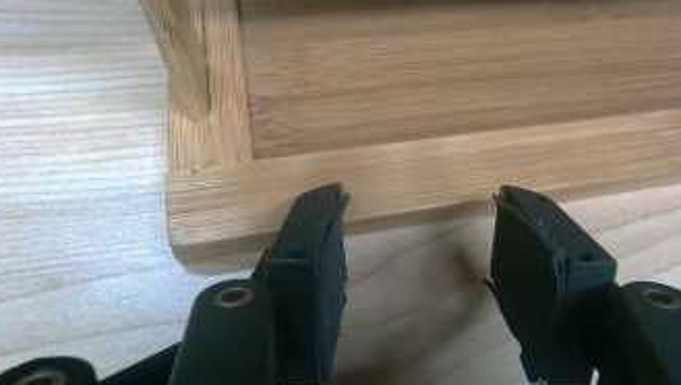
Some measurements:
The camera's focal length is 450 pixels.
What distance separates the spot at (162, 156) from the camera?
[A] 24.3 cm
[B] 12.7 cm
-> B
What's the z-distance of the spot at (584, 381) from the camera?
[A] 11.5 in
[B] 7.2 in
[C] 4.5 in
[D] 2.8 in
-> D
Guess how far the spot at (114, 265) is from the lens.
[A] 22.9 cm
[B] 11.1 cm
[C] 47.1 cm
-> B
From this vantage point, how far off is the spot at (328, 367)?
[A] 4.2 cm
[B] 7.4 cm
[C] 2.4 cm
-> B
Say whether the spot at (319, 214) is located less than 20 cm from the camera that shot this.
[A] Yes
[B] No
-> A
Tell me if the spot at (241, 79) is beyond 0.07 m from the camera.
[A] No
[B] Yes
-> B
